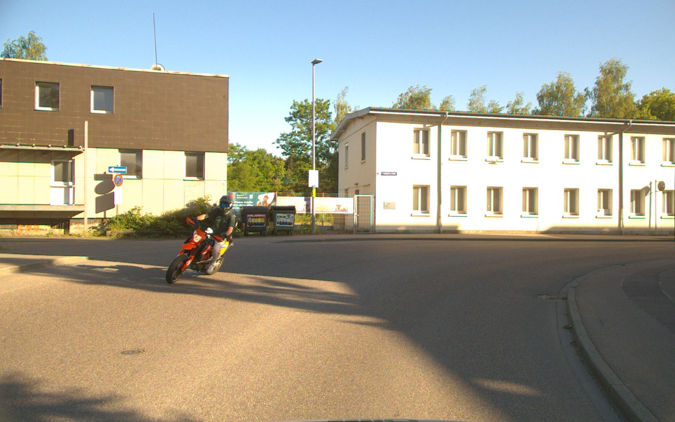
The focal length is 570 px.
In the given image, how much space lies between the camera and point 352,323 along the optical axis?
781 centimetres

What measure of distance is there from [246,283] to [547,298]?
5.92 meters

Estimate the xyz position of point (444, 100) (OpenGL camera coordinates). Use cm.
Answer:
(1224, 1224, -6829)

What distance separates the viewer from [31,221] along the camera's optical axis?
85.2 feet

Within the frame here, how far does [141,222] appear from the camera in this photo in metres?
26.6

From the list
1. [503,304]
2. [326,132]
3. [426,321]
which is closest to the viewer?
[426,321]

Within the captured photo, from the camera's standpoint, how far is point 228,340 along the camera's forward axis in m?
6.51

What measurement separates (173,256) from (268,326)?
9.19m

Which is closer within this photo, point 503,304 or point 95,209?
point 503,304

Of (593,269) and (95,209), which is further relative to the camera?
(95,209)

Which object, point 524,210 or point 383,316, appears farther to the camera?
point 524,210

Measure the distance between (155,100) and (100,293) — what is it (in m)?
19.6

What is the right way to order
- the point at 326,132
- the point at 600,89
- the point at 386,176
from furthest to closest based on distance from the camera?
the point at 600,89 → the point at 326,132 → the point at 386,176

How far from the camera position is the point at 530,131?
107 ft

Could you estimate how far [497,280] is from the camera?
13.3 meters

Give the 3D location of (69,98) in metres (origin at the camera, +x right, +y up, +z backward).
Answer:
(-12.68, 4.84, -26.32)

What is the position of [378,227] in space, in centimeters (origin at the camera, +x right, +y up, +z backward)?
(194, -103, -3123)

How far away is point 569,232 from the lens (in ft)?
110

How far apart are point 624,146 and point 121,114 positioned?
28388 millimetres

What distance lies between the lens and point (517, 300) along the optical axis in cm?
1036

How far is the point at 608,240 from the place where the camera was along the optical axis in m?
30.5

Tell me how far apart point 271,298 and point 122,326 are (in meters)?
2.90

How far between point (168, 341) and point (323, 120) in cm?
6026
